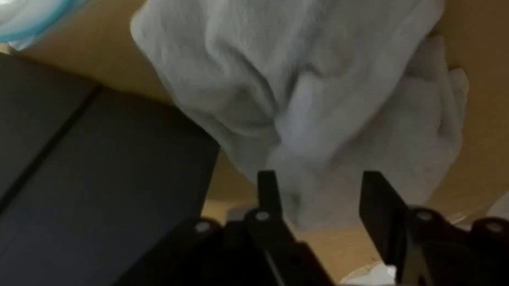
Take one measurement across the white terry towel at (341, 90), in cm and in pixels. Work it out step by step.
Physical size ≈ 18.5 cm
Edge pixels: (168, 90), (465, 90)
Size in the image = 465 - 168 = 297 px
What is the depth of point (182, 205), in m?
0.243
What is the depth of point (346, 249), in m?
0.410
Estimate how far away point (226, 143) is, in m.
0.266
